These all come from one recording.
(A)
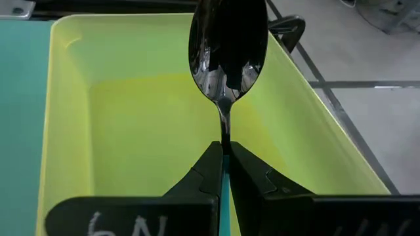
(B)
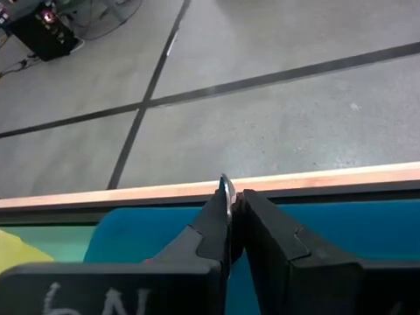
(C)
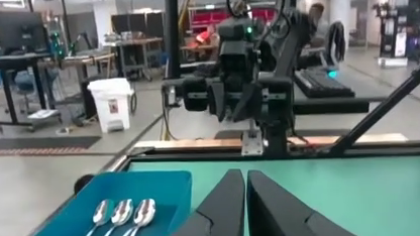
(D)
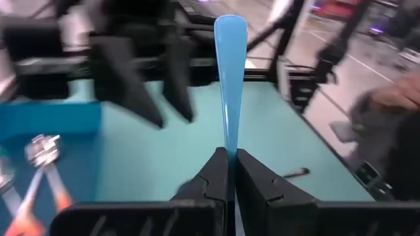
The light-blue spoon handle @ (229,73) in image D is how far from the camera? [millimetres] about 108 mm
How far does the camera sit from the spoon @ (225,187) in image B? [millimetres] about 102 mm
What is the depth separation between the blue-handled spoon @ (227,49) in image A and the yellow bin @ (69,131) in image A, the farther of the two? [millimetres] about 43 mm
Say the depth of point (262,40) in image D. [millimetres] about 677 mm
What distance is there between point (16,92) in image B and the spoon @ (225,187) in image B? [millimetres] about 3729 mm
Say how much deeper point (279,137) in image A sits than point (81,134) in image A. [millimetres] about 49 mm
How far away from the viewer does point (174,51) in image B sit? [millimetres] about 2103 mm
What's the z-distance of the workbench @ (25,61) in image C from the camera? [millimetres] about 4020 mm
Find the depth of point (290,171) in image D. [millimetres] about 461 mm
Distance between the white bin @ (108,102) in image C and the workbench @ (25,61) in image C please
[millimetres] about 1177 mm
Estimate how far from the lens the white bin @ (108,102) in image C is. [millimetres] about 3887 mm
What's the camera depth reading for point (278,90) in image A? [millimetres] about 221 mm
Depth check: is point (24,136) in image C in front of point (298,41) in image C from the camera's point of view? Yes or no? no
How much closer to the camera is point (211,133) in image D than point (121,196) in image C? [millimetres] 122 mm
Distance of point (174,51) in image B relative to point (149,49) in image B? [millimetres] about 307 mm
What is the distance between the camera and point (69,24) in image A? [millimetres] about 166 mm
